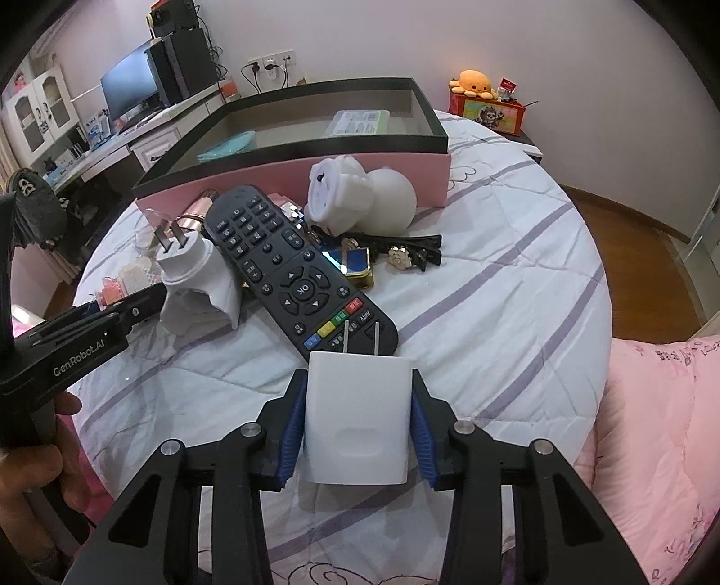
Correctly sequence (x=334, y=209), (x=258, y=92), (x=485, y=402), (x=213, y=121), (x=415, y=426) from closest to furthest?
(x=415, y=426) < (x=485, y=402) < (x=334, y=209) < (x=213, y=121) < (x=258, y=92)

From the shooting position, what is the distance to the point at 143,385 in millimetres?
136

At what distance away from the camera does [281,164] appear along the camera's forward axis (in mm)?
177

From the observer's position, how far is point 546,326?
0.13 m

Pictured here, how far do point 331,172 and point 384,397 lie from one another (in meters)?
0.12

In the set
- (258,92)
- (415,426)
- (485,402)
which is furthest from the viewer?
(258,92)

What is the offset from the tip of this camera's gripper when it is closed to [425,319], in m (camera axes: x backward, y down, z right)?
(-0.016, -0.031, 0.036)

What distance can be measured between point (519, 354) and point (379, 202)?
117mm

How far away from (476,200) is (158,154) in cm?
128.8

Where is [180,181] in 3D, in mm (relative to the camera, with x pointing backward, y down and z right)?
(-187, -110, -151)

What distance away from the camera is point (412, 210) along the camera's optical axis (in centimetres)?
16.5

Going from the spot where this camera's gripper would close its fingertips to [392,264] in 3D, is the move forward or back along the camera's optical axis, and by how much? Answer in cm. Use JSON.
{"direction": "forward", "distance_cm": 3.9}

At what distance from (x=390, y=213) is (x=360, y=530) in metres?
0.17

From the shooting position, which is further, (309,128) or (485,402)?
(309,128)

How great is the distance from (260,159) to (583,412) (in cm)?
26.4

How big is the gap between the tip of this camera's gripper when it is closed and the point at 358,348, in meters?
0.02

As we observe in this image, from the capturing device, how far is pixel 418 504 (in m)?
0.10

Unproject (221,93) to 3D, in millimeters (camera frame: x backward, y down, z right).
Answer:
(-950, -1074, -667)

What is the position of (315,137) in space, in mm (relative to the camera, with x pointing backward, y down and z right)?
(-285, -206, -47)

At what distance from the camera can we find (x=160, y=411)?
12.7cm

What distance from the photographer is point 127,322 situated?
123 mm

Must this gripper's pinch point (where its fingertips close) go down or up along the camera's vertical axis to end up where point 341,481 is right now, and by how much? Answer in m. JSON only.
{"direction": "down", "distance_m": 0.025}

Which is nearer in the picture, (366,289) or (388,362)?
(388,362)

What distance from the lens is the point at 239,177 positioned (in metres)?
0.19

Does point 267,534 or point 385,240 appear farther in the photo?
point 385,240

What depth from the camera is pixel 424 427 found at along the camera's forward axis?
0.08 m

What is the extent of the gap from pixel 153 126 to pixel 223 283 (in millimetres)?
1186
